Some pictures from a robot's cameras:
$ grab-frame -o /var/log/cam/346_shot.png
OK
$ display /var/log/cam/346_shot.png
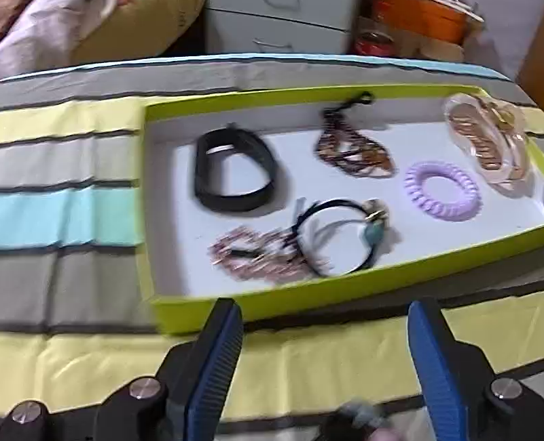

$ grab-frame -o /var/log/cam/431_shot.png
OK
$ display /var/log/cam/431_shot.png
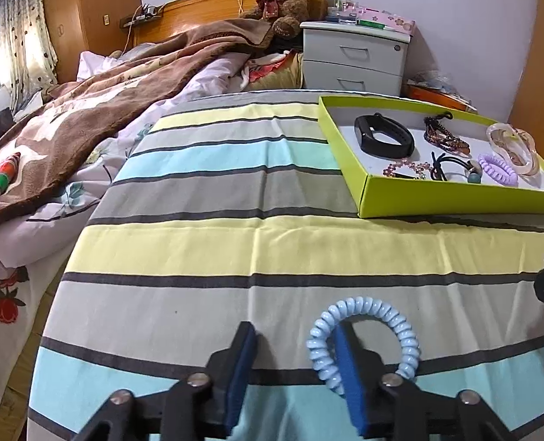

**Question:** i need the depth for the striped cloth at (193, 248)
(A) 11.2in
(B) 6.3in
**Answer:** (B)

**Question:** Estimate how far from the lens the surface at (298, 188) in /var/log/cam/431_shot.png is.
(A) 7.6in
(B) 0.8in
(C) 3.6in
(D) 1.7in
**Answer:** (A)

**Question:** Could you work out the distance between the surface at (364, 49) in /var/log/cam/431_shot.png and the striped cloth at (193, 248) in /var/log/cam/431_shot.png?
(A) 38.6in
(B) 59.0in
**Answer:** (A)

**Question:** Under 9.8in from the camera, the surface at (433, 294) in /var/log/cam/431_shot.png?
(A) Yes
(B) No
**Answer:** (A)

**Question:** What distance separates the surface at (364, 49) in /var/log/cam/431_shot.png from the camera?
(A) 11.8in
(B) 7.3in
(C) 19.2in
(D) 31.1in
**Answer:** (D)

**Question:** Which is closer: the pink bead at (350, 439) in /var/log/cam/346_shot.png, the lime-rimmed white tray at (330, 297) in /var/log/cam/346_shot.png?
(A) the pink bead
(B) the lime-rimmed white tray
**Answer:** (A)

